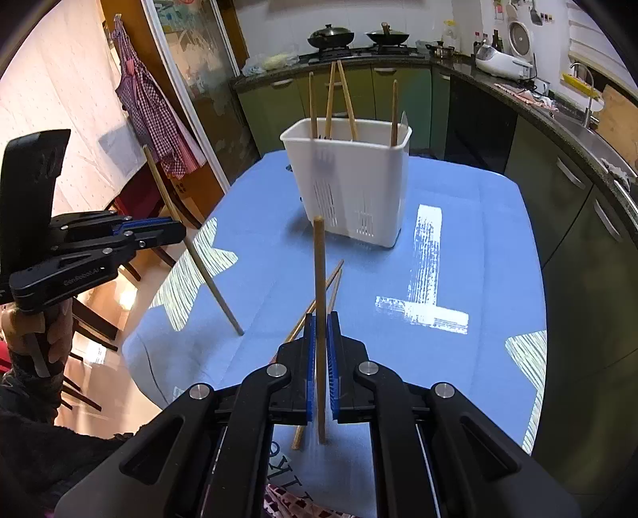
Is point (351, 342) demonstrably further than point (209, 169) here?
No

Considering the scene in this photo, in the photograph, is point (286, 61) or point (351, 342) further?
point (286, 61)

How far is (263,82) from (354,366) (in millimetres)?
1687

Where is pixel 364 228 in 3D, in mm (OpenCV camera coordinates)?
(63, -47, 321)

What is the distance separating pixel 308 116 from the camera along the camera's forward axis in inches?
56.78

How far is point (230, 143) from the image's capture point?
1301mm

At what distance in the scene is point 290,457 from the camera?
0.646 ft

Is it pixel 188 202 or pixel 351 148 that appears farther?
pixel 188 202

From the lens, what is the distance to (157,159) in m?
0.96

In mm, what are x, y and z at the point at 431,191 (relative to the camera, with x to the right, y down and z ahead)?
(203, -127, 388)

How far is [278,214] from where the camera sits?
421 mm

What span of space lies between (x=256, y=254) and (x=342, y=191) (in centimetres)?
17.0

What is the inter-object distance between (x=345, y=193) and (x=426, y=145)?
5.591 feet

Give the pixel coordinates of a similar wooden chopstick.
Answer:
(319, 279)

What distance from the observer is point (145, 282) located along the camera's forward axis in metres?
1.48

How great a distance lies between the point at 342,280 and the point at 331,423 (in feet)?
0.58

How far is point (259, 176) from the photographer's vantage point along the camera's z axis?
520 mm

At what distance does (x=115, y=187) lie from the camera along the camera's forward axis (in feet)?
2.49
